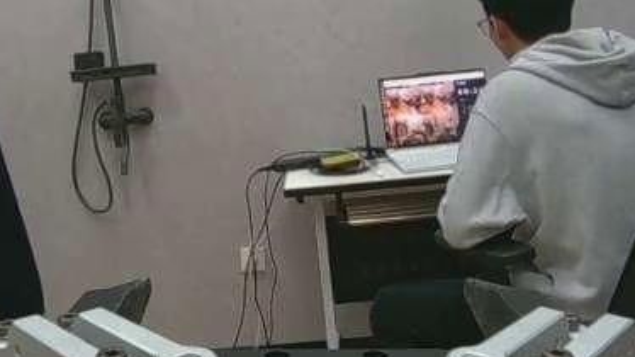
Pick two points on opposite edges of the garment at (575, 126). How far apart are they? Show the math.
True size ≈ 43.1 cm
Opposite edges: (526, 240), (616, 32)
Apparent size = sqrt((616 - 526)^2 + (240 - 32)^2) = 227 px
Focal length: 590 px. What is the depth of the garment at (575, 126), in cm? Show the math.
Depth = focal length * true size / apparent size = 590 * 43.1 / 227 = 112.0 cm
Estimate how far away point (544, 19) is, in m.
1.189
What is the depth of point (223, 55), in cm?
203.5
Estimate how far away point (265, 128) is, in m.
2.055
